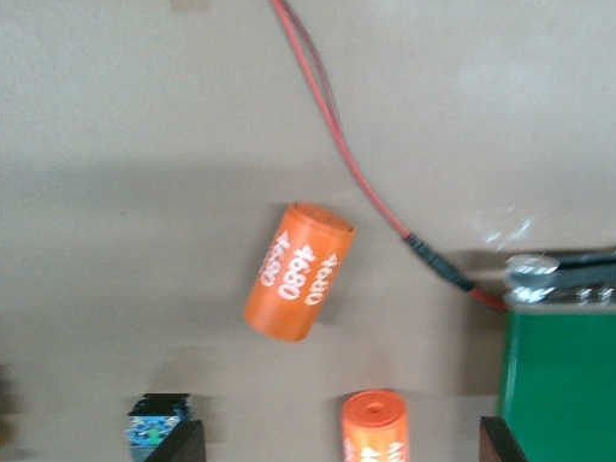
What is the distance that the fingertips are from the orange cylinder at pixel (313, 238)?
5 inches.
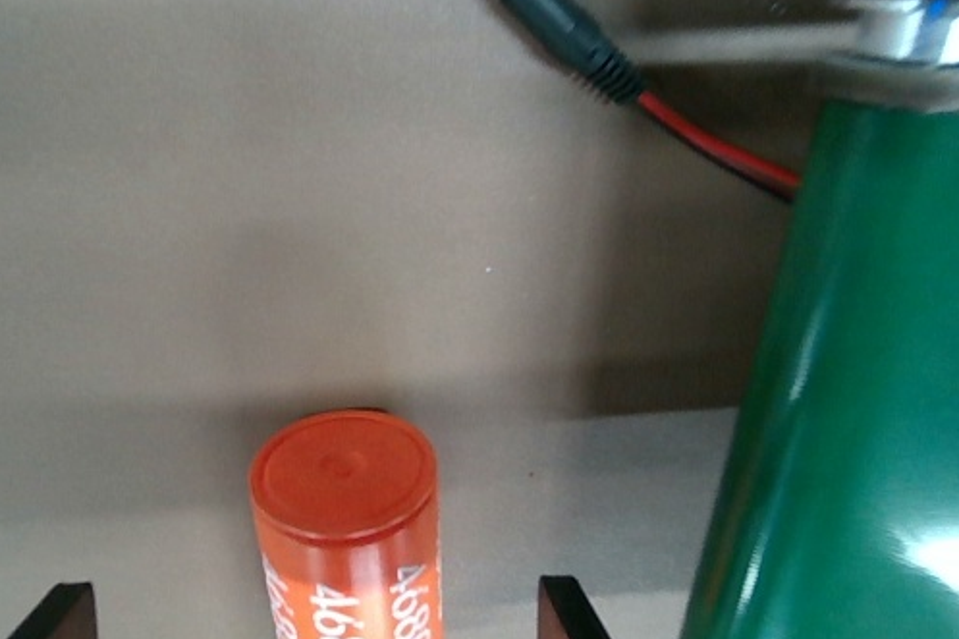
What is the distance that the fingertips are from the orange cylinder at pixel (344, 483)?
1 inch.
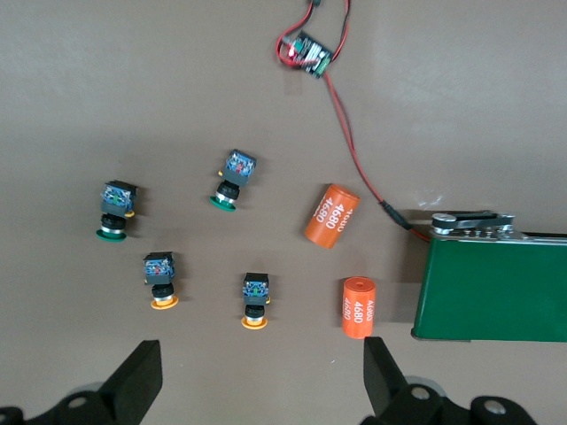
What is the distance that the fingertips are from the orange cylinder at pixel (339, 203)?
12 inches.
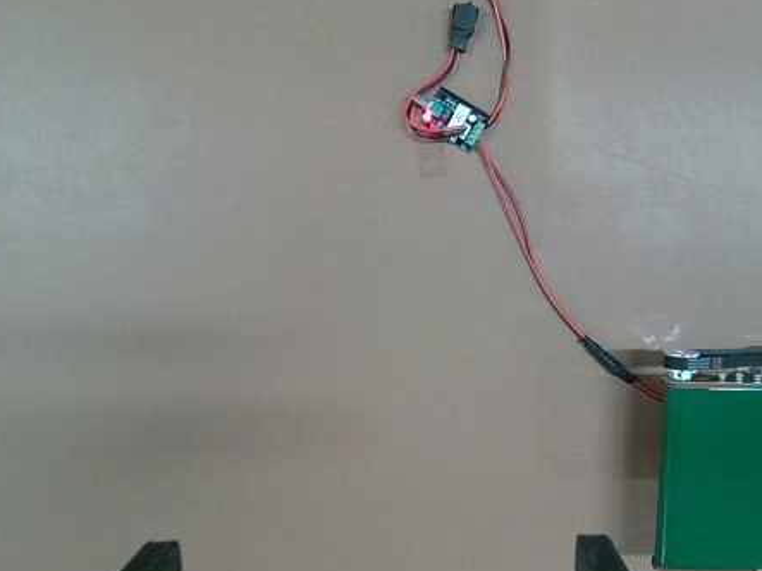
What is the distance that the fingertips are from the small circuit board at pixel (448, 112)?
18 inches.
